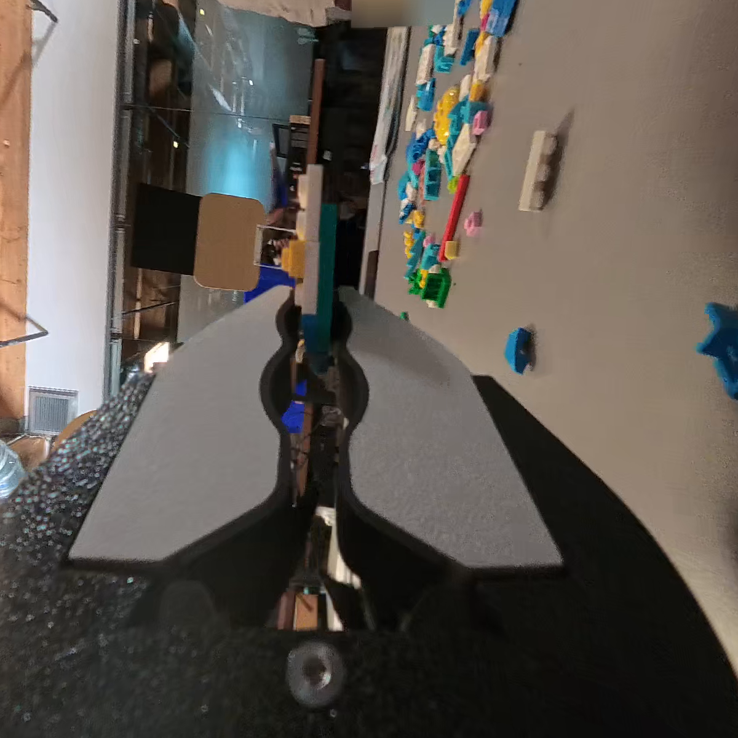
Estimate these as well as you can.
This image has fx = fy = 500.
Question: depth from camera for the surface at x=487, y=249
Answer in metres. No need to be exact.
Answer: roughly 0.21 metres

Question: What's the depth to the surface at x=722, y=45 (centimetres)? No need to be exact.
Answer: roughly 10 centimetres

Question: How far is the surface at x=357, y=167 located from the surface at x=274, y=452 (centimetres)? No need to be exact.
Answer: roughly 284 centimetres

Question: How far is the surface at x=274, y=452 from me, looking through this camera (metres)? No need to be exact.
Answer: roughly 0.08 metres

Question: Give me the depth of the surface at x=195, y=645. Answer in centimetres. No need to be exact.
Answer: roughly 5 centimetres

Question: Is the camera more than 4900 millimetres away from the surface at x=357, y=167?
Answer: no

